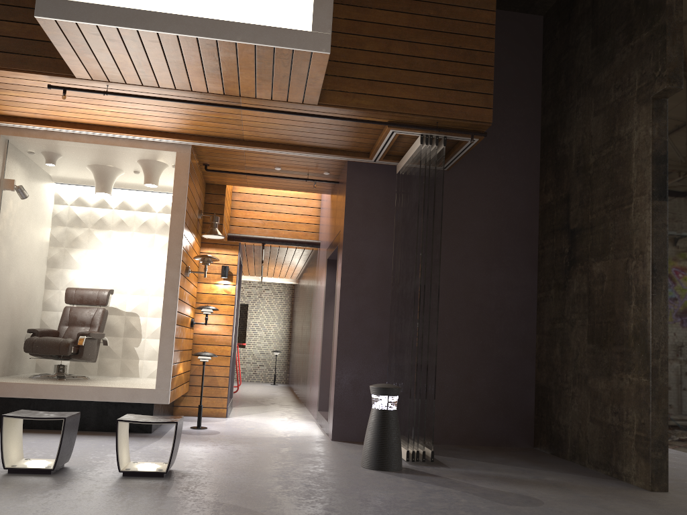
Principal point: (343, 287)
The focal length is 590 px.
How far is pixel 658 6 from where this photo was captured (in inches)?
195

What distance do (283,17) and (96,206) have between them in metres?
3.50

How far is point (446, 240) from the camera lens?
6.68 metres

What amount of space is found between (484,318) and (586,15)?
3.32m

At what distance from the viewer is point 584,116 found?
237 inches

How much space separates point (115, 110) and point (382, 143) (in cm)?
255

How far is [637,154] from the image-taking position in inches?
201

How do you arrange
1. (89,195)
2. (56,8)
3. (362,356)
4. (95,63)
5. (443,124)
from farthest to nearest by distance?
(89,195), (362,356), (443,124), (95,63), (56,8)

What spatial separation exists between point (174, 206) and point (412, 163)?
97.5 inches

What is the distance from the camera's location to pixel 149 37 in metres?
4.17

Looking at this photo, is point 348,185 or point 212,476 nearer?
point 212,476

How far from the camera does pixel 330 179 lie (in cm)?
740

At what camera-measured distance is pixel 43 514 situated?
317cm

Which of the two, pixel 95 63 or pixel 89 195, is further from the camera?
pixel 89 195

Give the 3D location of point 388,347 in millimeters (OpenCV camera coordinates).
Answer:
(476, 629, 6247)

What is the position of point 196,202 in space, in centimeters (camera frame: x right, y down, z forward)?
(-174, -101, 703)

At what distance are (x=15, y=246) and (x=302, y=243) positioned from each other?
3.96 metres

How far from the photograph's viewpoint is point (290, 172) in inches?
284

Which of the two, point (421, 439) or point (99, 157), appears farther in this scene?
point (99, 157)

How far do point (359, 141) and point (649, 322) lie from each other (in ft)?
10.3

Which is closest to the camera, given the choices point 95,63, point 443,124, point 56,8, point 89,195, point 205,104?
point 56,8

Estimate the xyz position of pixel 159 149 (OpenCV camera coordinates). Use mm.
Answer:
(-1916, -1430, 6183)

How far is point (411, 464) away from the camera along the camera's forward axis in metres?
5.21
